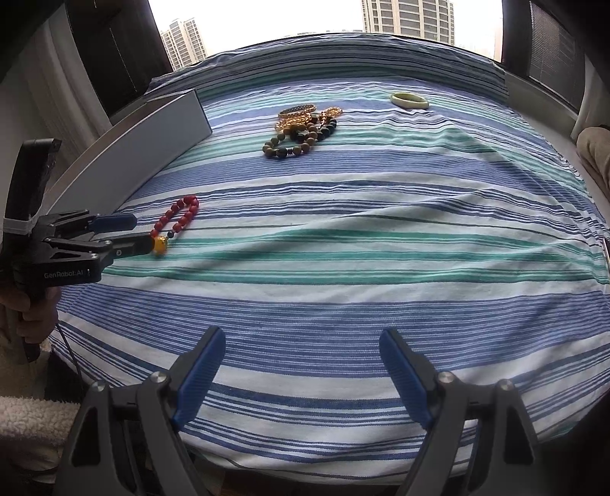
Q: How far from the camera would you say the spot at x=329, y=434 is? Roughly is fine. Tell me briefly.
A: Around 11cm.
Q: Camera-wise, the spot at x=137, y=146 or the spot at x=164, y=277, which is closer? Tell me briefly.
A: The nearer one is the spot at x=164, y=277.
Q: Determine the additional camera distance of the spot at x=185, y=240 over the spot at x=448, y=357. Roughly is fine. Tell me briefly.
A: The spot at x=185, y=240 is 10cm farther back.
